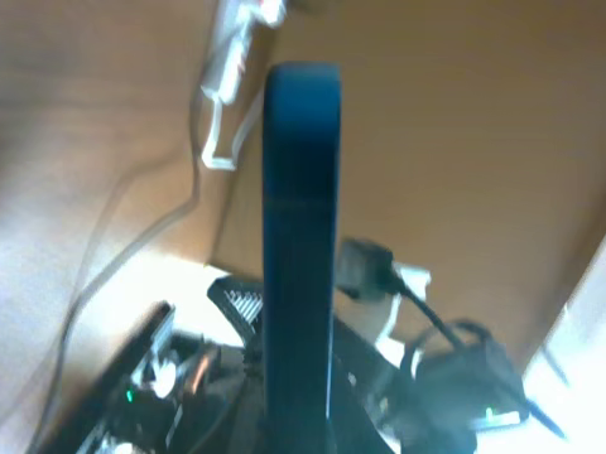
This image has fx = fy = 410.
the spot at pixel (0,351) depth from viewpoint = 0.267 metres
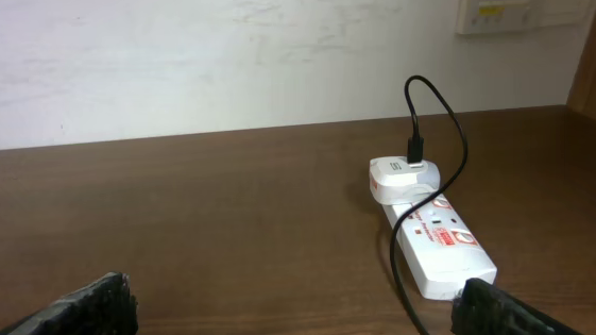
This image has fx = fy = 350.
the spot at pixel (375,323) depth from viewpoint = 0.272 metres
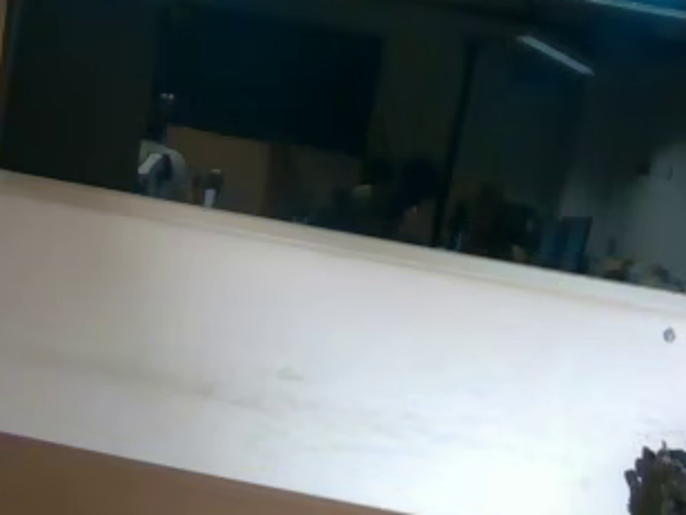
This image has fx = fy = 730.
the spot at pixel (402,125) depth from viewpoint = 1.067 metres
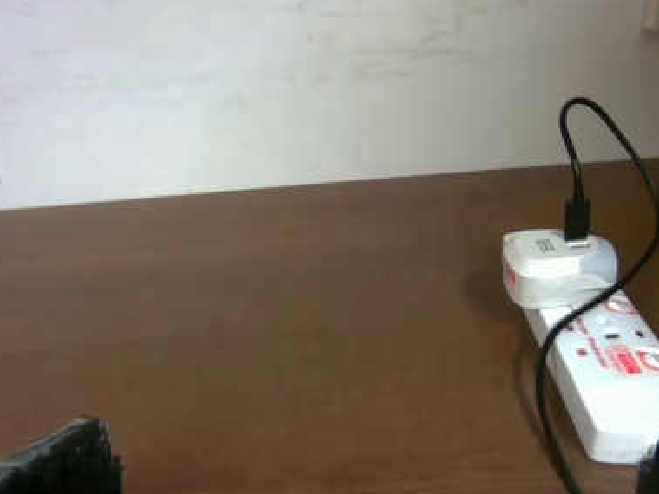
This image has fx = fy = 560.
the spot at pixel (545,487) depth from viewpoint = 0.268 metres
